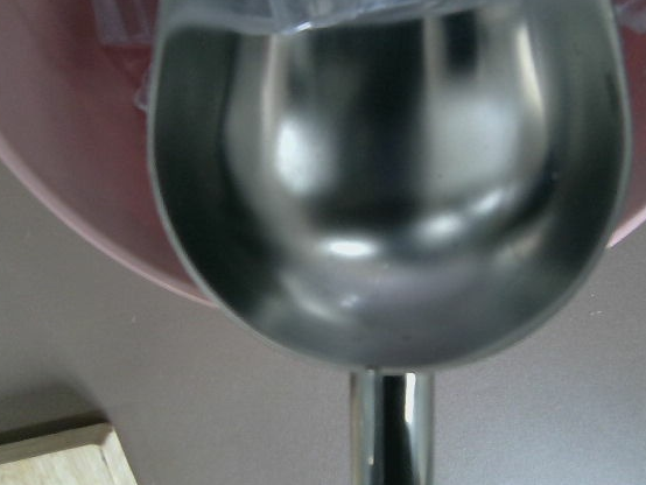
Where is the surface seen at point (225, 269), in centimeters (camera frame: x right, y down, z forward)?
(-2.1, 0.6, 11.5)

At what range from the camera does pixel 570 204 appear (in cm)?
12.4

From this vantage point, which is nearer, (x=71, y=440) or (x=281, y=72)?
(x=281, y=72)

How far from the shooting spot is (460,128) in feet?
0.400

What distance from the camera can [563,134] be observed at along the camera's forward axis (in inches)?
4.88

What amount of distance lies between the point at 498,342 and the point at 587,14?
7.8cm

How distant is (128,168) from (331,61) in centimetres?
6.8

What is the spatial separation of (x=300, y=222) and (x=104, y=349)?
0.163 metres

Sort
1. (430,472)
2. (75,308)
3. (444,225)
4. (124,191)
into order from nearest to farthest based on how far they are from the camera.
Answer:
(430,472) → (444,225) → (124,191) → (75,308)

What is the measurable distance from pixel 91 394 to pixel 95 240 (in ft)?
0.498

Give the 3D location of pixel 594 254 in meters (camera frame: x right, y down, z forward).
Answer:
(0.062, 0.003, 0.121)

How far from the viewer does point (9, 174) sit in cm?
22.0

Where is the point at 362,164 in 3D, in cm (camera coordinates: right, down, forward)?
(0.9, -1.8, 12.2)

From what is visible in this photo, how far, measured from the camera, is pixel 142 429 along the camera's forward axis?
0.258 m

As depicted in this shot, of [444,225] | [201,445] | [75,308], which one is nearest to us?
[444,225]

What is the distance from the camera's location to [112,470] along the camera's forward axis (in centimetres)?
24.7

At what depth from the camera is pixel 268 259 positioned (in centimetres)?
11.9

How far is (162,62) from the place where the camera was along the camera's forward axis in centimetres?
11.3

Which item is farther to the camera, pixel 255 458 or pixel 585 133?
pixel 255 458

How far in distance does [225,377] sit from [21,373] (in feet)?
0.297

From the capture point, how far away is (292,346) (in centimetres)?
11.1

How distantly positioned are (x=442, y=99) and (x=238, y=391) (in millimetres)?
180

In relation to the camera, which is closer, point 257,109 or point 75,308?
point 257,109
